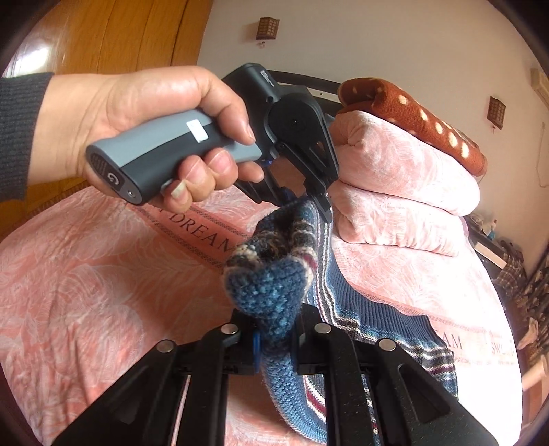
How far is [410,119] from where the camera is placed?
410 mm

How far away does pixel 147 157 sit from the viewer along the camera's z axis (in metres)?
0.085

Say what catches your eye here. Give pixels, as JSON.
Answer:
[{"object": "dark sleeve", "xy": [17, 130]}]

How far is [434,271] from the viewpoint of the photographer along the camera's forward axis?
0.520 metres

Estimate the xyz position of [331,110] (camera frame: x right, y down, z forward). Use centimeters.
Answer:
(43.6, -95.3, 138.9)

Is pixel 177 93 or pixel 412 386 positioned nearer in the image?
pixel 412 386

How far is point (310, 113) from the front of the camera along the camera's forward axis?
0.464 ft

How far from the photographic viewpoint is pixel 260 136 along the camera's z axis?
156 millimetres

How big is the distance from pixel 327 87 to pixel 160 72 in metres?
1.706

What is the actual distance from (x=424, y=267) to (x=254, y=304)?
0.653 meters

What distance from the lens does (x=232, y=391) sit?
21.4cm

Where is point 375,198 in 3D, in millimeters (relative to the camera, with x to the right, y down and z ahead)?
(274, -96, 522)

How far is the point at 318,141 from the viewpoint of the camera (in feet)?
0.519

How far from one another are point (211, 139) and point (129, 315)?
298mm

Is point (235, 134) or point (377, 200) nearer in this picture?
point (235, 134)

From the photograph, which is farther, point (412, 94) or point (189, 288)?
point (412, 94)

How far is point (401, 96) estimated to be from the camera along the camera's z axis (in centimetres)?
38.9

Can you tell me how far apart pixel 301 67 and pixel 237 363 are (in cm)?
190.7
